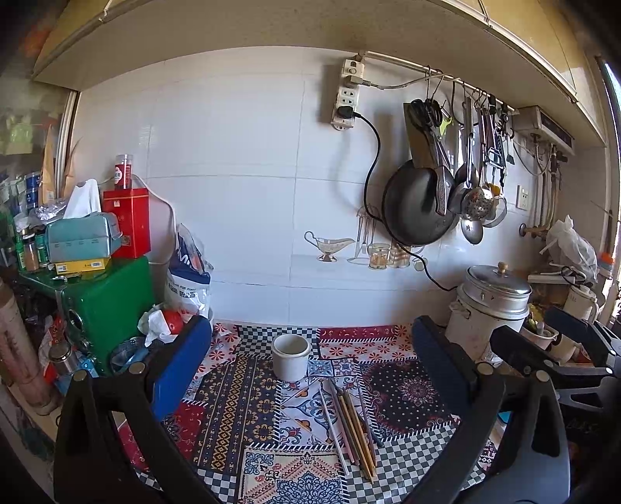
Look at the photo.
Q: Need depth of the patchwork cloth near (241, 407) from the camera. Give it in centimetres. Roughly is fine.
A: Approx. 41 cm.
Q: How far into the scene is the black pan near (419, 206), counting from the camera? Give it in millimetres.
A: Approx. 539 mm.
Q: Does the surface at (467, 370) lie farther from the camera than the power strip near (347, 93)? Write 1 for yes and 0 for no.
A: 0
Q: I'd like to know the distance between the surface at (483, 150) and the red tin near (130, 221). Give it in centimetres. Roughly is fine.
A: Approx. 96 cm.
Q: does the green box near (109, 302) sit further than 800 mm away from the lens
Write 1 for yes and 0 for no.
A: 0
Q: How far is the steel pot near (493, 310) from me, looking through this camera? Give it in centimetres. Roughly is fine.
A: Approx. 46 cm.
